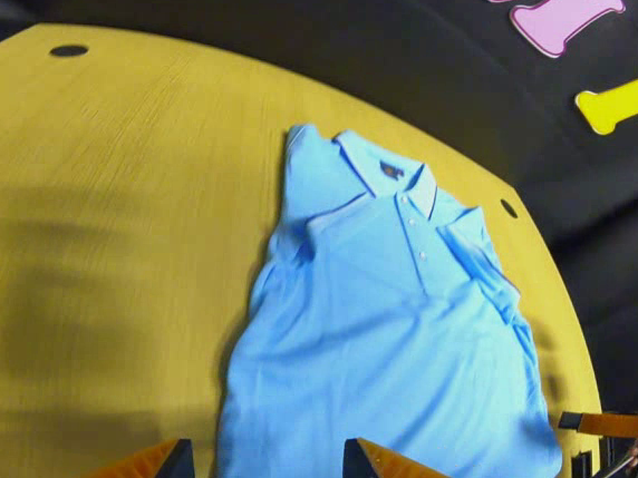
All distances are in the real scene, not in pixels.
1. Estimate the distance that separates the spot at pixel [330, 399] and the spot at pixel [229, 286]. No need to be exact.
As the crow flies, the spot at pixel [330, 399] to the spot at pixel [229, 286] is 0.11 m.
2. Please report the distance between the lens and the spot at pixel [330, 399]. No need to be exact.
The spot at pixel [330, 399] has a depth from the camera of 0.21 m.
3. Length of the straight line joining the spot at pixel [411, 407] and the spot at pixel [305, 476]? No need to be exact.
In the real scene, the spot at pixel [411, 407] and the spot at pixel [305, 476] are separated by 0.11 m, point to point.
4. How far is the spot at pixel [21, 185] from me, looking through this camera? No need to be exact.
The scene depth at the spot at pixel [21, 185] is 0.20 m.
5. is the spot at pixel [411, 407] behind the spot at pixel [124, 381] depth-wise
yes
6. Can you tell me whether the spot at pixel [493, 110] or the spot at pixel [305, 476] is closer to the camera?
Checking the spot at pixel [493, 110] against the spot at pixel [305, 476], the one with less depth is the spot at pixel [305, 476].
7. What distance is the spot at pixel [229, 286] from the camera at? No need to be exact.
The distance from the camera to the spot at pixel [229, 286] is 0.24 m.
